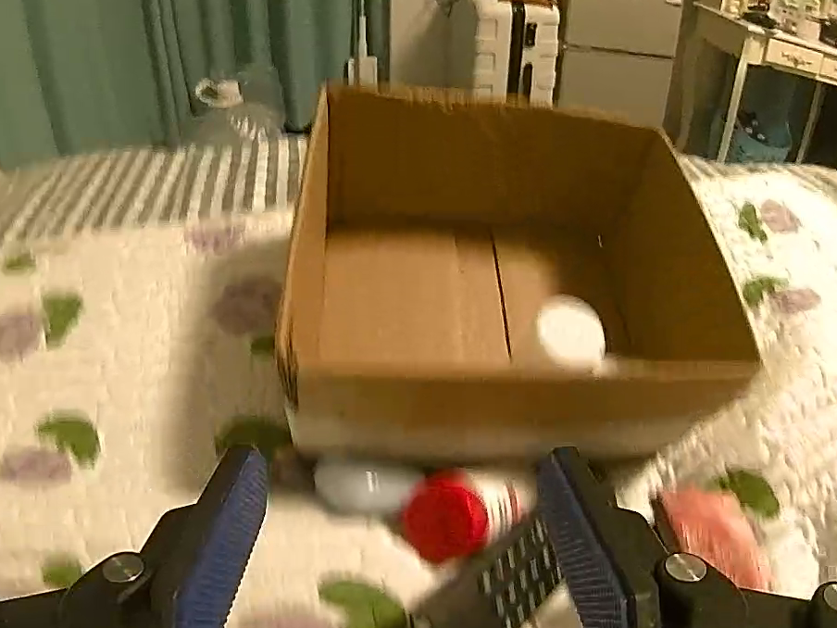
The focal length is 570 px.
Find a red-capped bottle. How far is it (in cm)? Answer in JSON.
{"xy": [443, 516], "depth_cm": 22.1}
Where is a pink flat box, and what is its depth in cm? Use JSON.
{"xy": [714, 533], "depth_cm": 22.5}
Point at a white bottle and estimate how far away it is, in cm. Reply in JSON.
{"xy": [568, 331], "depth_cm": 23.3}
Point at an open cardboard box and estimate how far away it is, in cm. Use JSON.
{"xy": [514, 401], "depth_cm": 21.3}
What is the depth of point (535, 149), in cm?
33.7
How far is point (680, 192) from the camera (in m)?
0.302
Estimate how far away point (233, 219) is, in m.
0.395
